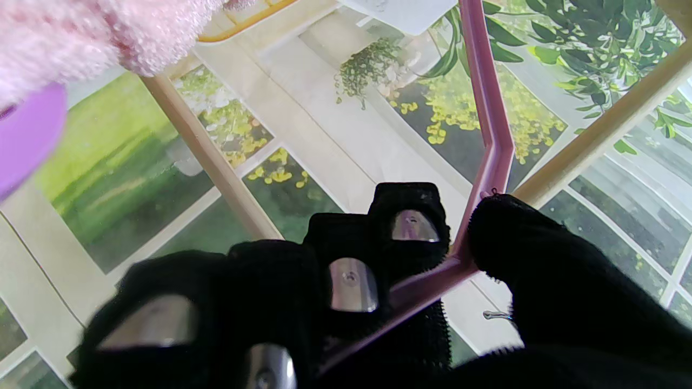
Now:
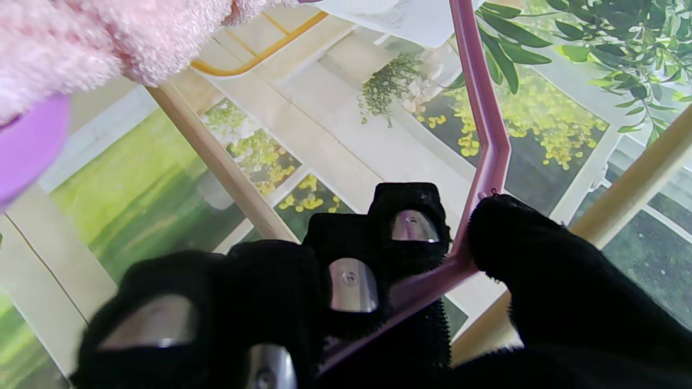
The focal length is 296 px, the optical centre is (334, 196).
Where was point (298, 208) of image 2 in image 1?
[267, 180]
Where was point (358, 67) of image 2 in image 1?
[338, 47]
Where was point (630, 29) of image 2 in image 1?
[599, 37]
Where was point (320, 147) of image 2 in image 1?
[293, 122]
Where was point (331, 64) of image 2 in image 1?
[312, 41]
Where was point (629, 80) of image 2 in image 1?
[591, 86]
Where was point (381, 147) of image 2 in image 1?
[353, 128]
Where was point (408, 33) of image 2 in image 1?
[391, 18]
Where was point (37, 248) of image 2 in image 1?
out of view
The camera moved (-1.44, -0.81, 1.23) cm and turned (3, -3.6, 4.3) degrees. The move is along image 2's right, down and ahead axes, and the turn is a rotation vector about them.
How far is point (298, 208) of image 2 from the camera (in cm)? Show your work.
Match in image 1: (267, 180)
Lens distortion: small
Corrected for the turn = (267, 180) rotated by (-3, 3.6, -4.3) degrees = (286, 200)
Parallax in x = 286 - 298 = -12 px
Pixels from centre = 286 - 334 = -48 px
Depth = (focal length · move right - pixels from centre · move ahead) / parallax = (296 · (-1.44) - (-48) · 1.23) / (-12) = (-426.24 - (-59.04)) / (-12) = -367.2 / (-12) = 30.6 cm
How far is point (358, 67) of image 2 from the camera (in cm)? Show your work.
Match in image 1: (338, 47)
Lens distortion: small
Corrected for the turn = (338, 47) rotated by (-3, 3.6, -4.3) degrees = (346, 65)
Parallax in x = 346 - 358 = -12 px
Pixels from centre = 346 - 334 = 12 px
Depth = (focal length · move right - pixels from centre · move ahead) / parallax = (296 · (-1.44) - 12 · 1.23) / (-12) = (-426.24 - 14.76) / (-12) = -441 / (-12) = 36.8 cm
